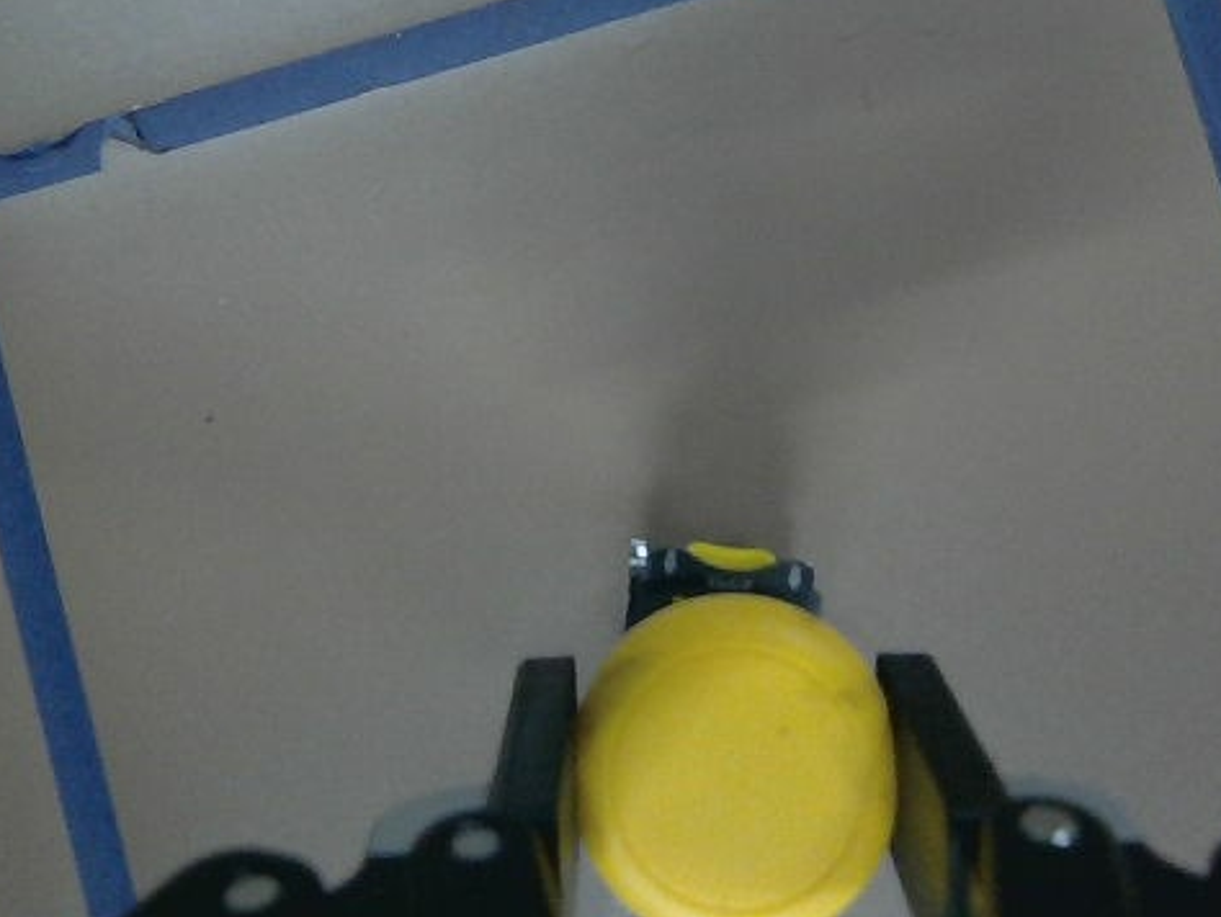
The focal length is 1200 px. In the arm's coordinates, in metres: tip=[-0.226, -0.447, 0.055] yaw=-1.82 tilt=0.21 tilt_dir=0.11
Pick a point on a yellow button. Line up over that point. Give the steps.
Yellow button: pixel (738, 750)
Going straight down, the gripper lands at: (724, 732)
Gap right in the image: about 0.002 m
Gap up in the image: about 0.001 m
Image right, in the arm's axes = (cos(yaw), sin(yaw)) = (cos(-1.82), sin(-1.82)) = (-0.247, -0.969)
Image up, in the arm's axes = (-sin(yaw), cos(yaw)) = (0.969, -0.247)
Move = gap right * image right + gap up * image up = 0.002 * (-0.247, -0.969) + 0.001 * (0.969, -0.247) = (0.000, -0.002) m
Target = tip + move = (-0.226, -0.447) + (0.000, -0.002) = (-0.226, -0.449) m
Length of the move = sqrt(0.000^2 + (-0.002)^2) = 0.002 m
Lined up already (within 0.02 m)? 0.002 < 0.02, so yes
